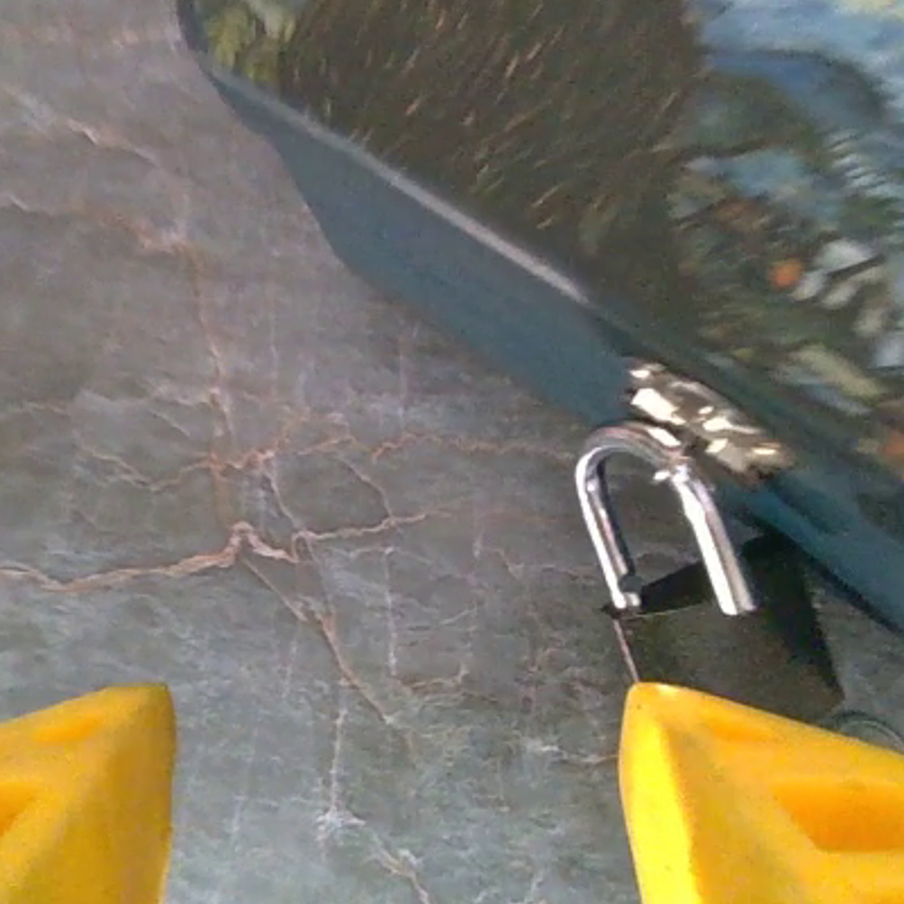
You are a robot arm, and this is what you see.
Distance from the jaw tips to the small dark steel-shackled padlock at (728, 640) along the approach axis?
Options: 64 mm | 20 mm | 113 mm | 36 mm
Answer: 36 mm
How much farther forward along the tool axis is the blue painted tin at (570, 154) than the fingertips?
Options: 32 mm | 194 mm | 58 mm | 107 mm
Answer: 32 mm
Across and up/down, how far is the blue painted tin at (570, 154) from where the TCP is pointing?
Options: right by 19 mm, then down by 53 mm | right by 19 mm, then up by 53 mm
Answer: right by 19 mm, then up by 53 mm
Whether the small dark steel-shackled padlock at (728, 640) is to the gripper's right.
Options: Yes | No
Answer: Yes
